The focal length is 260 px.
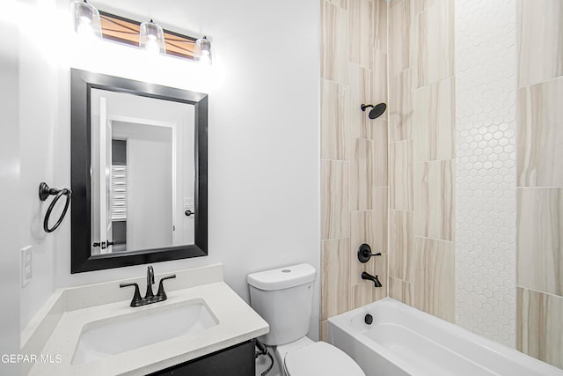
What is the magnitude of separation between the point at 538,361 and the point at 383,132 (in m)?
1.55

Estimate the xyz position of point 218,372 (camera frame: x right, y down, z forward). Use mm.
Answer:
(-211, 621, 879)

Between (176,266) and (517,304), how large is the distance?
177cm

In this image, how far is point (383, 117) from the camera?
2.01 m

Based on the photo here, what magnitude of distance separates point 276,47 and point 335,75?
0.46 metres

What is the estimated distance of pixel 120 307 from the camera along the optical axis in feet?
3.60

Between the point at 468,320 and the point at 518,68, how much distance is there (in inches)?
56.5

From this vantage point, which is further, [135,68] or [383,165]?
[383,165]

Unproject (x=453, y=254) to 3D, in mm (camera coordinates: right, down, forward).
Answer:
(1076, 413, 1636)

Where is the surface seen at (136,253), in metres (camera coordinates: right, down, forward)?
(-0.66, 0.30, 1.19)

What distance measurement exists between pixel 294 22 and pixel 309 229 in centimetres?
131

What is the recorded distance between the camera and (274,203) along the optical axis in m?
1.57

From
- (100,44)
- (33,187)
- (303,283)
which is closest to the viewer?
(33,187)

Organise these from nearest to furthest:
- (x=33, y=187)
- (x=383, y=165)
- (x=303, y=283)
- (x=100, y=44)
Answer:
(x=33, y=187)
(x=100, y=44)
(x=303, y=283)
(x=383, y=165)

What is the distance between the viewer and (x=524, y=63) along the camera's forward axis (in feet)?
4.36

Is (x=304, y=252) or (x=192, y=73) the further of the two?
(x=304, y=252)

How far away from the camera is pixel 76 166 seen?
107 centimetres

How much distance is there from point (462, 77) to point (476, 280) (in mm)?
1211

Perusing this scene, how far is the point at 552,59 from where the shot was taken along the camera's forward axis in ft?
4.08

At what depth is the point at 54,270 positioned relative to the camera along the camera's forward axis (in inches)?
41.1

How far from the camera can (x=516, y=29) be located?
135 centimetres

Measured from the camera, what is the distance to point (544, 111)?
1.28 meters
